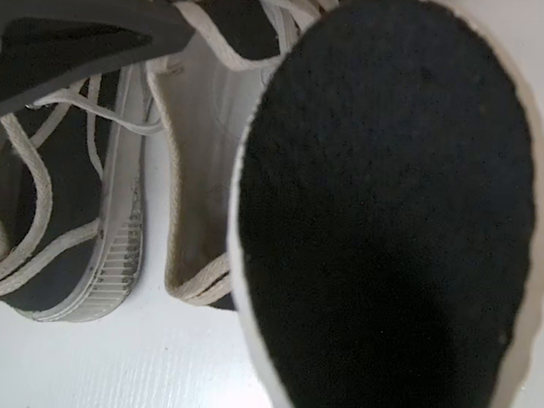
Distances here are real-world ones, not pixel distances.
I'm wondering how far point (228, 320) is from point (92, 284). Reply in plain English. Around 83 mm, point to point.
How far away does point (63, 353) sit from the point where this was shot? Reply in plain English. 381 mm from the camera.
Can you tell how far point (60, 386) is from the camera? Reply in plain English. Somewhere near 381 mm.
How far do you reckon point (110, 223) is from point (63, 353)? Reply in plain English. Just about 106 mm.
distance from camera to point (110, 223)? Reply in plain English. Close to 332 mm.
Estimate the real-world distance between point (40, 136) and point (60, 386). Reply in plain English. I get 165 mm.
